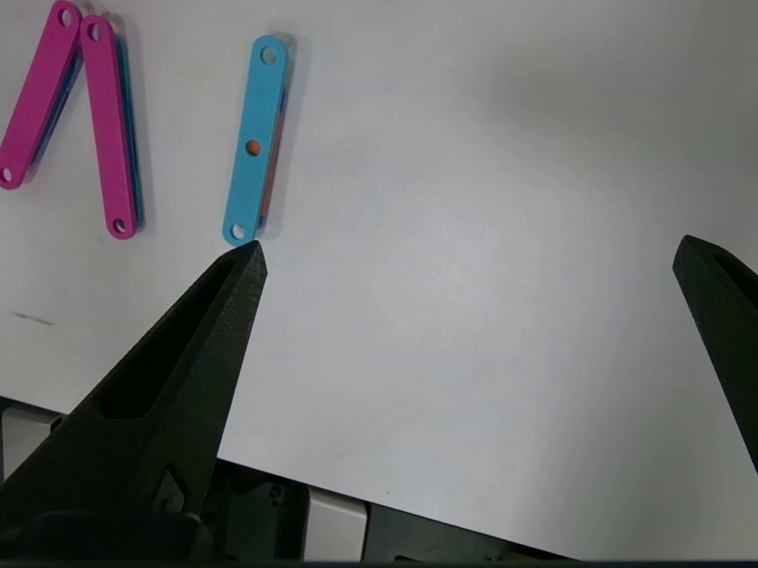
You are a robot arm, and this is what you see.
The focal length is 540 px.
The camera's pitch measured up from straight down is 23 degrees.
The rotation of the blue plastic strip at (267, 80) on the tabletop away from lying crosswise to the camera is 75 degrees.
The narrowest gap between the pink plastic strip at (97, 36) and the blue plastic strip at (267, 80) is 0.063 m.
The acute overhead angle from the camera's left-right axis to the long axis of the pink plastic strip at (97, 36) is 89 degrees.
